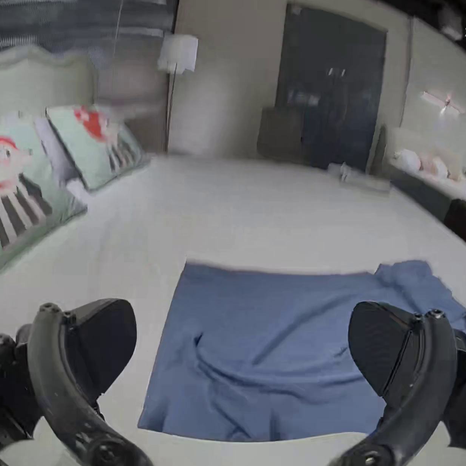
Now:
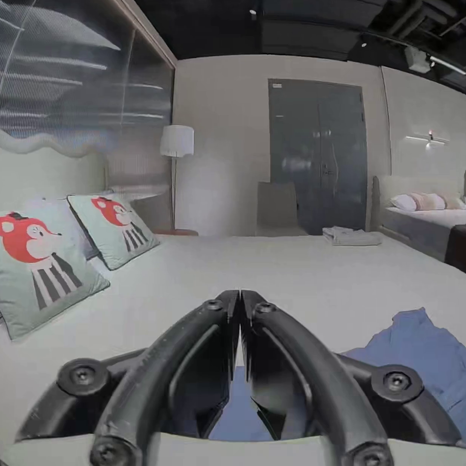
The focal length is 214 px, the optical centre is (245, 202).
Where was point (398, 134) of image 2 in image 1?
[415, 89]
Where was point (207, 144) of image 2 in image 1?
[210, 61]
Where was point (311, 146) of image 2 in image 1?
[323, 79]
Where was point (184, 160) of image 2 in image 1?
[183, 78]
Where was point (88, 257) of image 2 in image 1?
[64, 179]
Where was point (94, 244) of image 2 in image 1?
[74, 164]
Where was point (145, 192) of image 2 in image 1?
[138, 109]
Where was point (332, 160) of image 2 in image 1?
[343, 98]
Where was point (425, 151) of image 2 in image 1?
[439, 114]
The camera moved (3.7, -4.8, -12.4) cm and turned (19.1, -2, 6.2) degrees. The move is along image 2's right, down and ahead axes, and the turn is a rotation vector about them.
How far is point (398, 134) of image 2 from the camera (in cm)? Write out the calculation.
Same point in image 1: (415, 89)
Lens distortion: too large to triangulate
Depth ≈ 271.0 cm
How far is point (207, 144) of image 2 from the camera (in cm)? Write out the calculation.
Same point in image 1: (210, 61)
Lens distortion: too large to triangulate
Depth ≈ 282.1 cm
